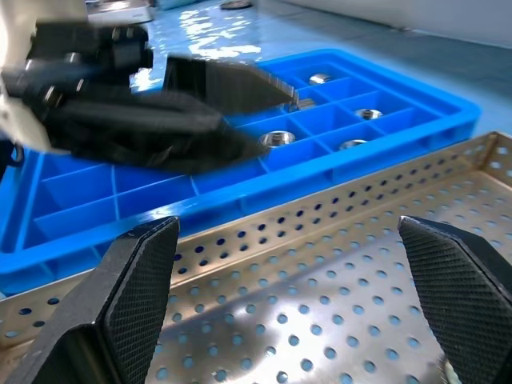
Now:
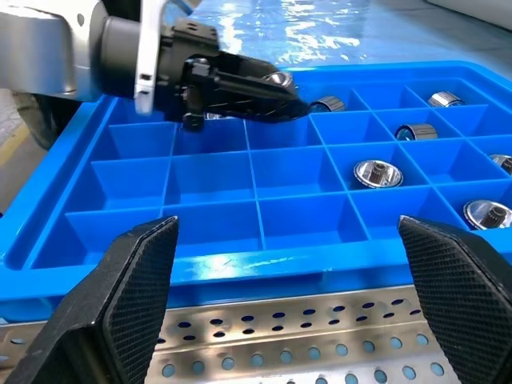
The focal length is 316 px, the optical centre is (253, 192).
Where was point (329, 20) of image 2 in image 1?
[225, 33]
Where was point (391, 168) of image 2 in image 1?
[286, 133]
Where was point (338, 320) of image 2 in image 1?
[265, 239]
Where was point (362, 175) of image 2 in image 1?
[265, 144]
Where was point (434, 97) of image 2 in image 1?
[312, 78]
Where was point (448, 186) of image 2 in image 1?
[324, 135]
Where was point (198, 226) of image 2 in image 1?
[147, 204]
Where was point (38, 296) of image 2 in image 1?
[35, 261]
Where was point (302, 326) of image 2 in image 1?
[241, 249]
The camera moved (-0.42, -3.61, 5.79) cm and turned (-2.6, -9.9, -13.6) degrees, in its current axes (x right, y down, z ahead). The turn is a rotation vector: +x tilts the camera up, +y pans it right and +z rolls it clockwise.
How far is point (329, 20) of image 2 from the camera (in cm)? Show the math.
Same point in image 1: (225, 33)
Lens distortion: small
Corrected for the turn = (225, 33) rotated by (2.6, 9.9, 13.6) degrees = (321, 17)
Shift in x = 321 − 329 = -8 px, too small to triangulate
Depth by eye ≈ 62.8 cm
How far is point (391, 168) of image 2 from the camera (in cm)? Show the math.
Same point in image 1: (286, 133)
Lens distortion: small
Corrected for the turn = (286, 133) rotated by (2.6, 9.9, 13.6) degrees = (358, 132)
Shift in y = 132 − 168 = -36 px
Pixels from centre = 132 − 192 = -60 px
Depth = (focal length × move down − pixels from centre × move ahead) ÷ shift = (316 × (-3.61) − (-60) × 5.79) ÷ (-36) = (-1140.76 − (-347.4)) ÷ (-36) = -793.36 ÷ (-36) = 22.0 cm
